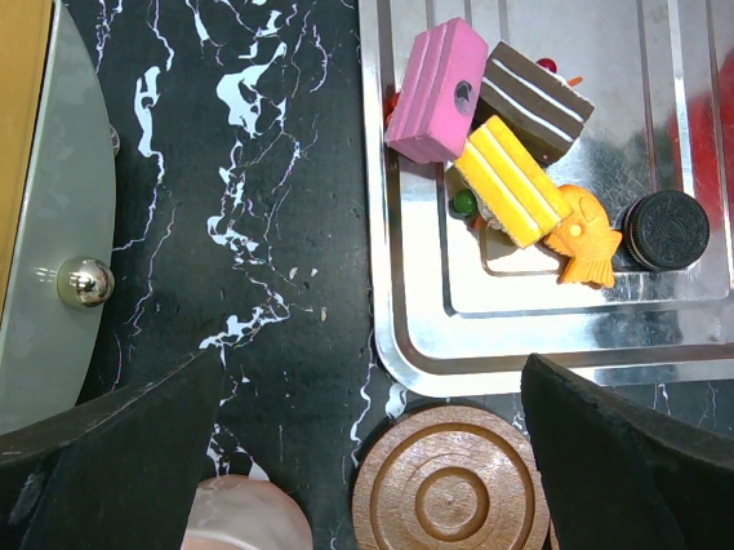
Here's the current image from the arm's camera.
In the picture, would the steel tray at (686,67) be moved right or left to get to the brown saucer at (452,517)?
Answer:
Left
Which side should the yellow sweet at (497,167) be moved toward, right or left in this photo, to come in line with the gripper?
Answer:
Left
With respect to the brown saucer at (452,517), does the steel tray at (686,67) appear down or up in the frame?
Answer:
Up
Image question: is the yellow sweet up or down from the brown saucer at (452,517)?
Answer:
Up
